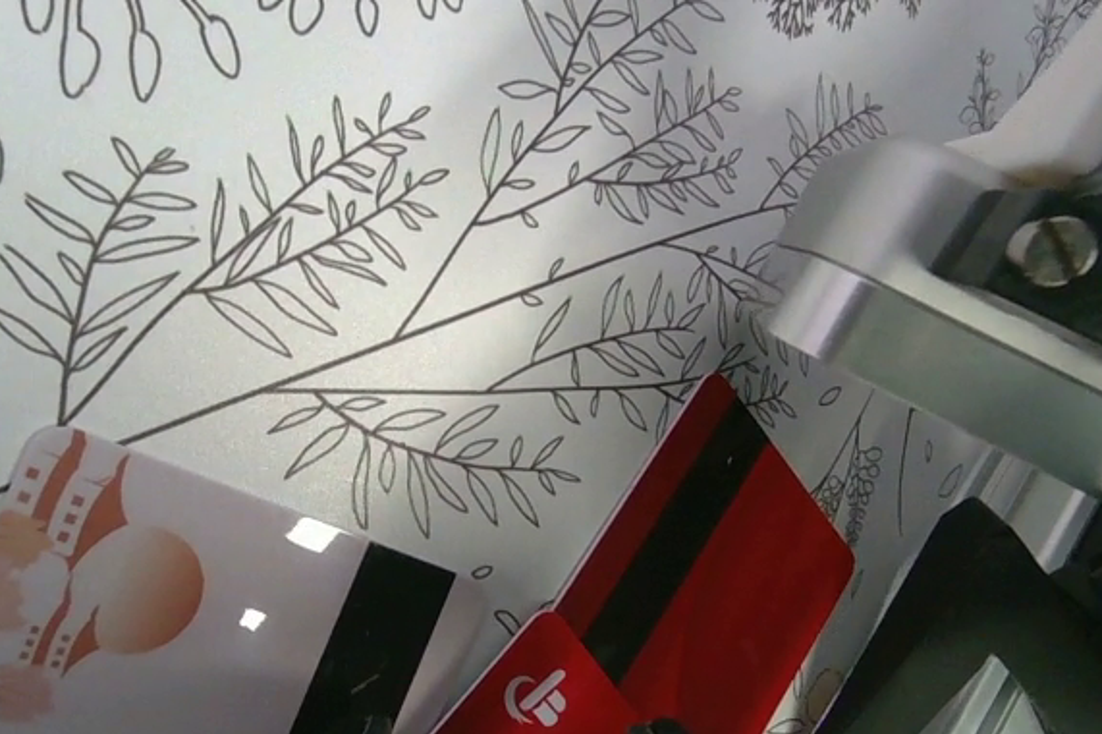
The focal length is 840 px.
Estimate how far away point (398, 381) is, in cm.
9.3
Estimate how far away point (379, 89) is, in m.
0.087
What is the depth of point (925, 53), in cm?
13.8
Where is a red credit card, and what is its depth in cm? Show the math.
Pixel: (711, 578)
Endpoints: (634, 707), (788, 466)
Size in the image = √((788 - 634)² + (707 - 466)²) = 286 px
Physical size ≈ 4.5 cm
Depth = focal length × physical size / size in the image = 840 × 4.5 / 286 = 13.2 cm
